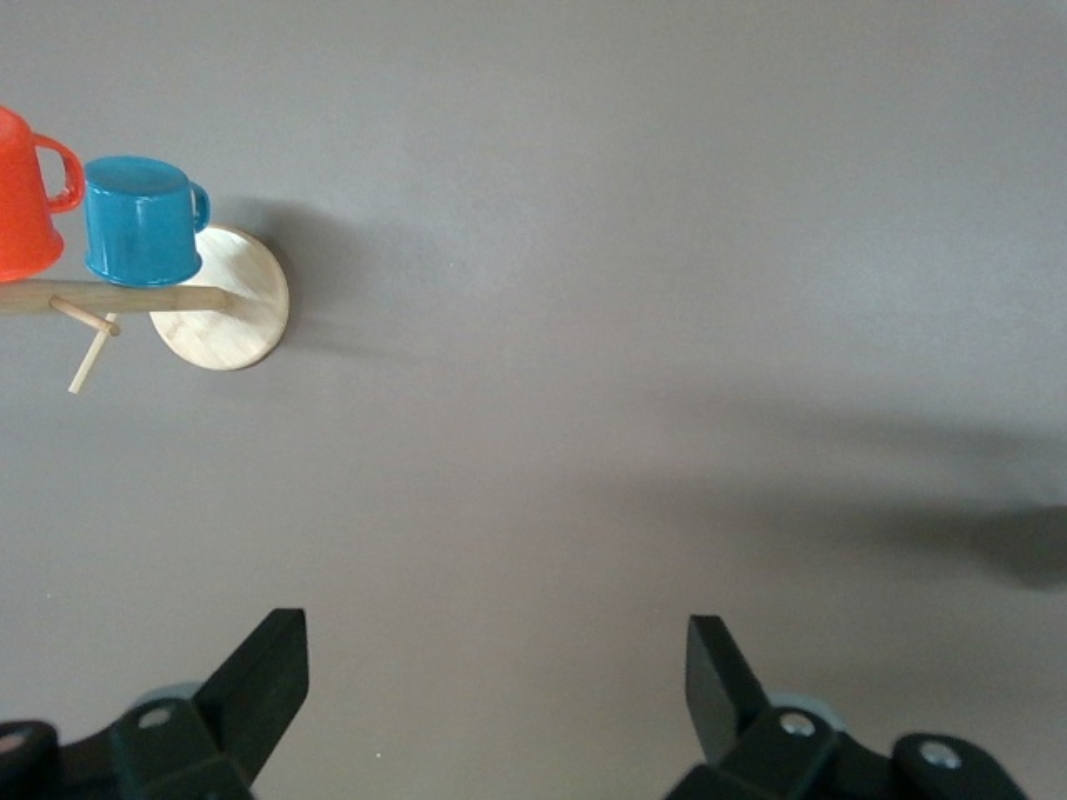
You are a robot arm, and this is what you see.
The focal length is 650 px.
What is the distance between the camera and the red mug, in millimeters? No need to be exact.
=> 334 millimetres
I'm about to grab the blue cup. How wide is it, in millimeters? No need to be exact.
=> 84 millimetres
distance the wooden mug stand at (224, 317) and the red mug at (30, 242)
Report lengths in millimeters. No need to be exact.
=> 254 millimetres
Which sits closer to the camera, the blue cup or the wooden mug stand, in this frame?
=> the blue cup
